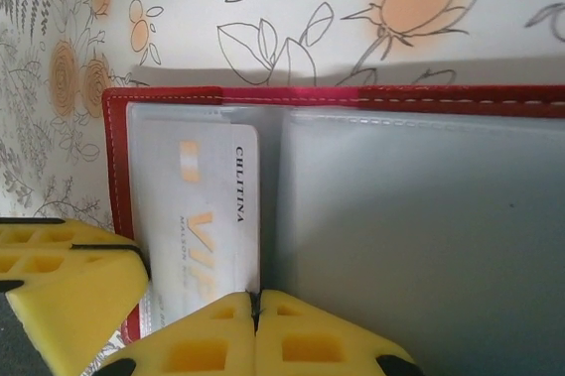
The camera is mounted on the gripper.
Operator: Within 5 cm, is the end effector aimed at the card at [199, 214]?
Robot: yes
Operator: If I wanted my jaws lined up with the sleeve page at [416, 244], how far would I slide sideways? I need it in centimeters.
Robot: right 3.0
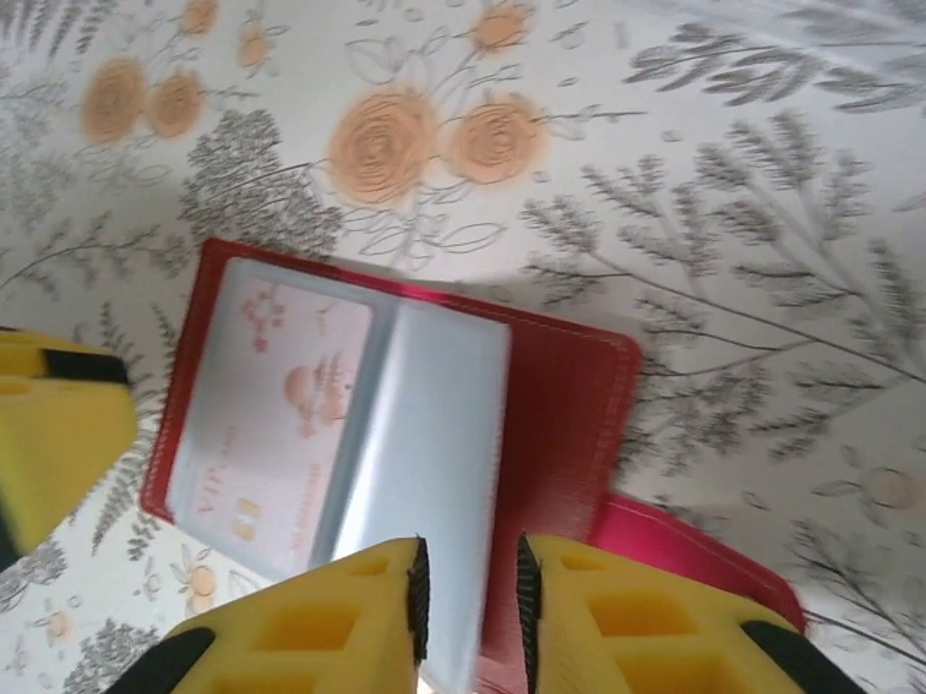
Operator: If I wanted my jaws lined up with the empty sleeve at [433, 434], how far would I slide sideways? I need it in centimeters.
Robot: left 1.0
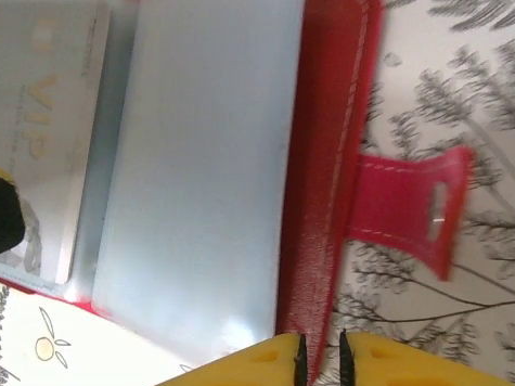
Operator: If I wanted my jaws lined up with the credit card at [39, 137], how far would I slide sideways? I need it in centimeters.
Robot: left 9.0
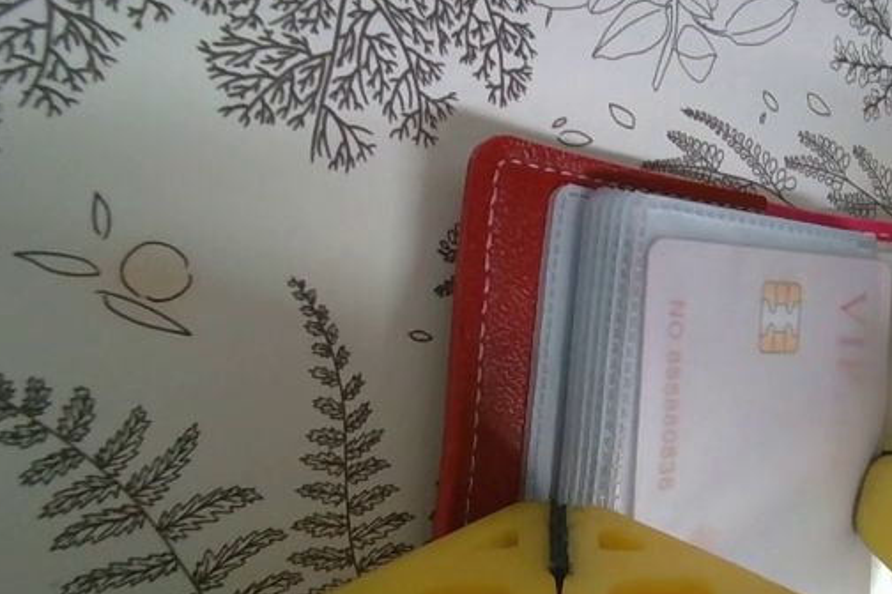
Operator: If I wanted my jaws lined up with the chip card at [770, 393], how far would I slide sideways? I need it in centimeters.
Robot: right 3.4
